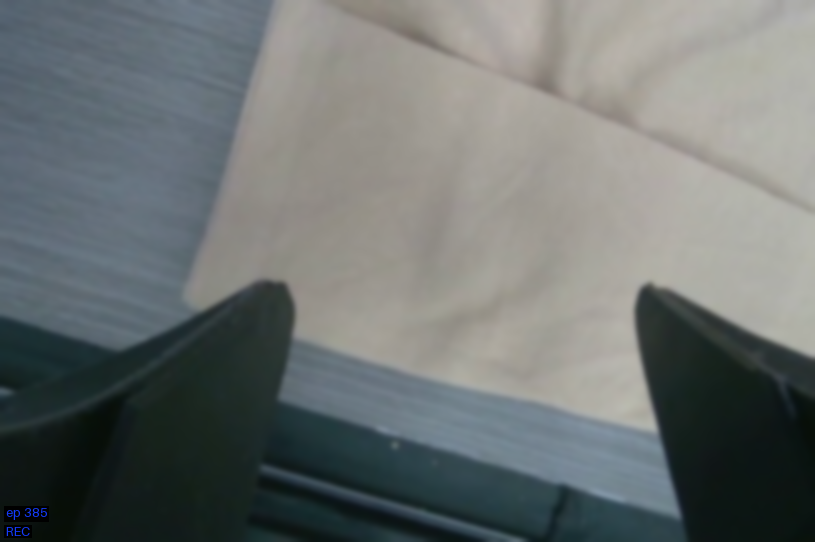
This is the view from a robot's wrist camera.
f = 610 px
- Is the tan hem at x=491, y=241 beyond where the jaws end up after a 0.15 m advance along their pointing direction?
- no
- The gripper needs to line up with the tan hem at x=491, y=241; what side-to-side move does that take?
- right: 0.010 m
